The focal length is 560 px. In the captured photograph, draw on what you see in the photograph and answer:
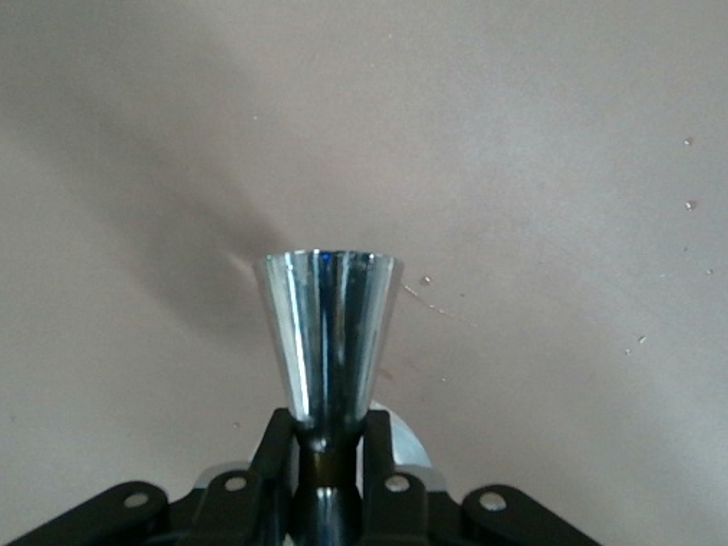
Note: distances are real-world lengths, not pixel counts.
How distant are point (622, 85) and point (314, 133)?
167 millimetres

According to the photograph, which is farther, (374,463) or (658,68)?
(658,68)

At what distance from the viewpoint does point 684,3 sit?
27.8cm

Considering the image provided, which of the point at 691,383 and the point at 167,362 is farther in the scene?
the point at 691,383

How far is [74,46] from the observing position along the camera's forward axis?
267 millimetres

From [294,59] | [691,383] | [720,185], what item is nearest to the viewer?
[294,59]

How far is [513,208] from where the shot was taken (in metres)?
0.322

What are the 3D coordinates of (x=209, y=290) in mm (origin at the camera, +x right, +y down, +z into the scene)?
(-91, 10, 330)

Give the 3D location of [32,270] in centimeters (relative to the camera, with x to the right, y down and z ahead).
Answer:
(-18.9, -0.2, 31.6)

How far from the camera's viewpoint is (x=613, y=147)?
0.310m

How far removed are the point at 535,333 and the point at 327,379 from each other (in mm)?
253

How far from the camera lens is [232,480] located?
121 mm

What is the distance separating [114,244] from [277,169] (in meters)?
0.102

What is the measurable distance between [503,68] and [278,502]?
0.241 meters

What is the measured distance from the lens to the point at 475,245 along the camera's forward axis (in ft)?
1.085

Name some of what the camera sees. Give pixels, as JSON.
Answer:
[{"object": "glass", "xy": [327, 329]}]

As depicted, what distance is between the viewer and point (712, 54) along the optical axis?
0.955ft

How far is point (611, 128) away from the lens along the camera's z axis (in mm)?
305
